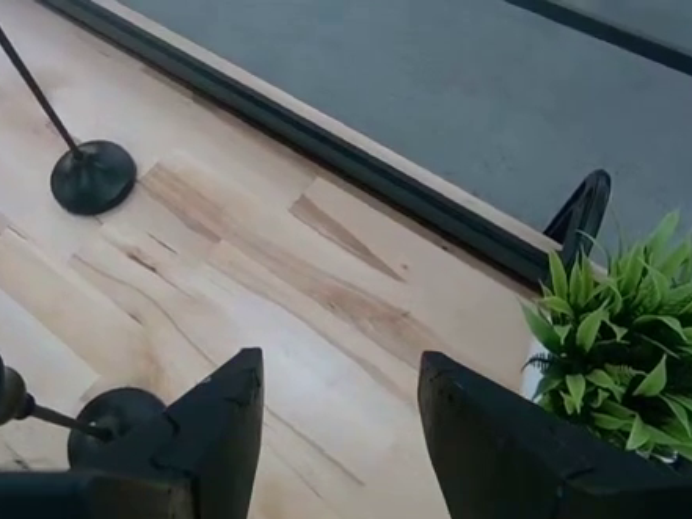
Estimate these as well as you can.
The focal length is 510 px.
how far ahead along the gripper direction is the potted green plant seen at [647, 361]
Answer in m. Return JSON.
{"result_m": 0.090}
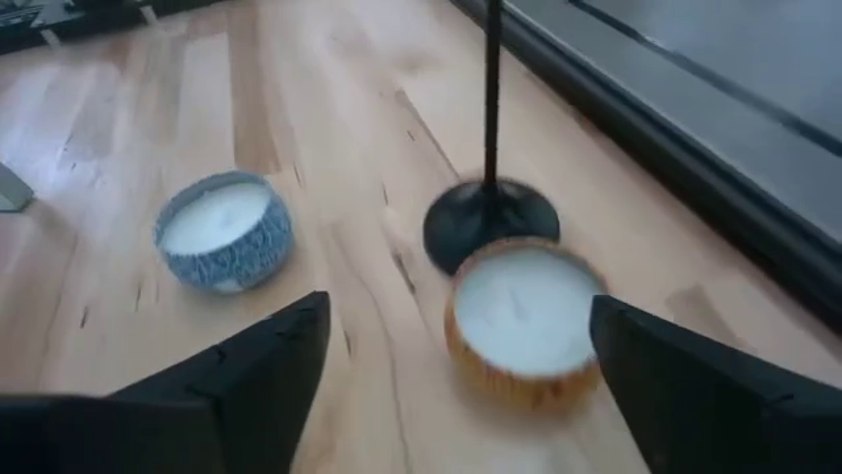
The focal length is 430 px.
how far ahead along the gripper direction is the amber-cased candle seen at [528, 316]
Answer in m. Return JSON.
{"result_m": 0.042}
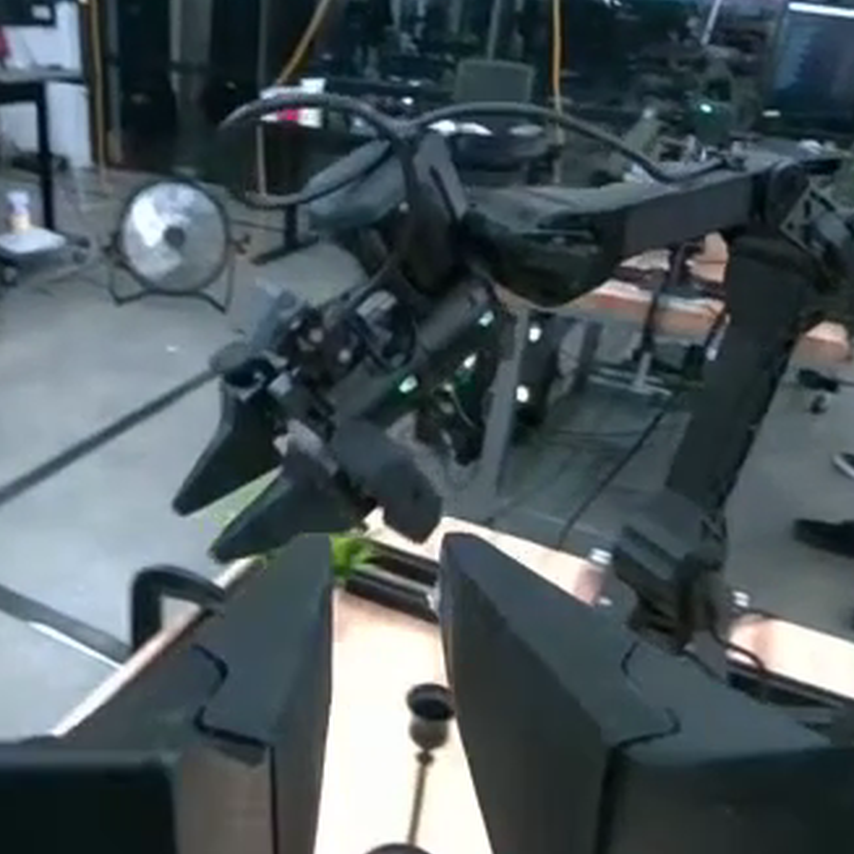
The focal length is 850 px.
how far ahead along the gripper direction is the holder seen at [427, 735]
Answer in m. Return JSON.
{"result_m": 0.323}
